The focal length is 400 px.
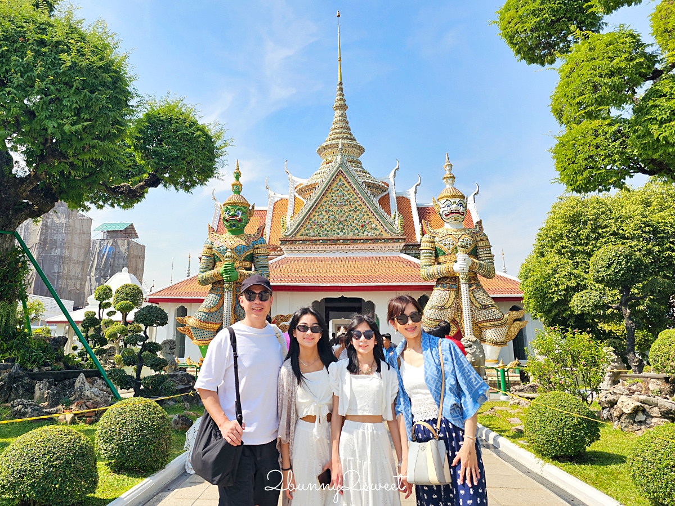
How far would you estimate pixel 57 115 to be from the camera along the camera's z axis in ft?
24.0

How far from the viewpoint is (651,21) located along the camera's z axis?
5.90 m

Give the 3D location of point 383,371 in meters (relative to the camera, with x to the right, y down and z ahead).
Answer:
(0.28, 0.74, 2.51)

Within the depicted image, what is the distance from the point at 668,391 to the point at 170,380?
8.94 meters

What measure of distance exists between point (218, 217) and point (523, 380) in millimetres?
13109

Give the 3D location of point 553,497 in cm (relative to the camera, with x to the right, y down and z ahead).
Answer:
(196, 221, 366)

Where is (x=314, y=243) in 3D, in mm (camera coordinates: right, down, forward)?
(-762, -307, 13656)

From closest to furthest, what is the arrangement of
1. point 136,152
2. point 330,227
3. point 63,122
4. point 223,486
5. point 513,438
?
point 223,486
point 513,438
point 63,122
point 136,152
point 330,227

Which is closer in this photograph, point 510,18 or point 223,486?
point 223,486

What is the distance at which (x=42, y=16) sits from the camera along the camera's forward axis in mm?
7843

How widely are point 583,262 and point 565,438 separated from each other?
9535 mm

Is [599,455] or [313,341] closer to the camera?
[313,341]

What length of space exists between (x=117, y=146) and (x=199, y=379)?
803cm

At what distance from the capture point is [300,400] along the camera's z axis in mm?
2418

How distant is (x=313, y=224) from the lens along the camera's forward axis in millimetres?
13757

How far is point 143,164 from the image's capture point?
1116 cm

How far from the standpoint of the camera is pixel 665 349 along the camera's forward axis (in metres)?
6.95

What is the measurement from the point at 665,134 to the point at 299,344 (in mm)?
5614

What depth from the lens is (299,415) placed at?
2.44m

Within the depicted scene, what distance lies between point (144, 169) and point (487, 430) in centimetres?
1032

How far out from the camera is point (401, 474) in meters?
2.39

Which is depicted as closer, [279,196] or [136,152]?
[136,152]

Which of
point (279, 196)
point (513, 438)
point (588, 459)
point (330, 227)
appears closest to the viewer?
point (588, 459)
